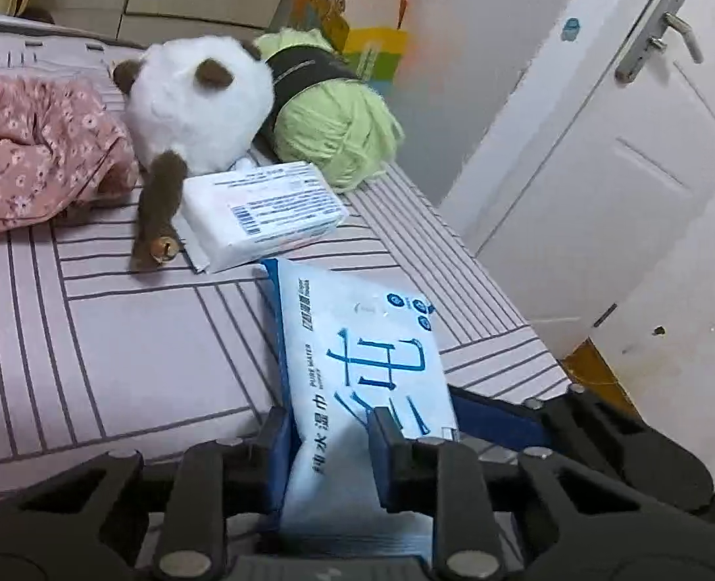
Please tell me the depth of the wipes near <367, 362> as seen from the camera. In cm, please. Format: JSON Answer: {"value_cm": 17.9}
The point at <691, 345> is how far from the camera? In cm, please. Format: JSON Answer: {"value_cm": 122.2}
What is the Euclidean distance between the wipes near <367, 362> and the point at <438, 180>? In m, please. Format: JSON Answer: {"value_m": 0.565}
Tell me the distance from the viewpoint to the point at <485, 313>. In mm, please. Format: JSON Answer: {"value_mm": 292}
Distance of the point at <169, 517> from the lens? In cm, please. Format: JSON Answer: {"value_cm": 6.9}
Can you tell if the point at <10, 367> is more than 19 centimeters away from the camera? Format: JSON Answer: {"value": false}
